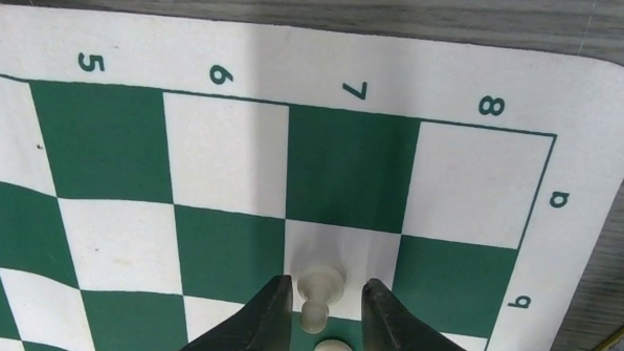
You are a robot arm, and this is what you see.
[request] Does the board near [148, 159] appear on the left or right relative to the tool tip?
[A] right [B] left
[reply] B
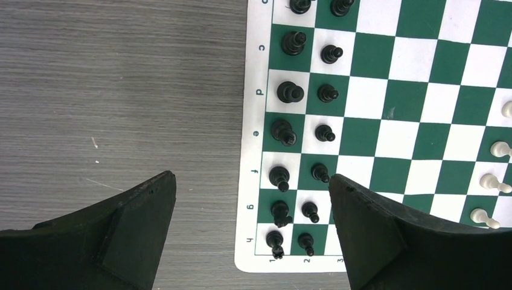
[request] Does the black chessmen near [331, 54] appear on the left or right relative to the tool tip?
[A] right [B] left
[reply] A
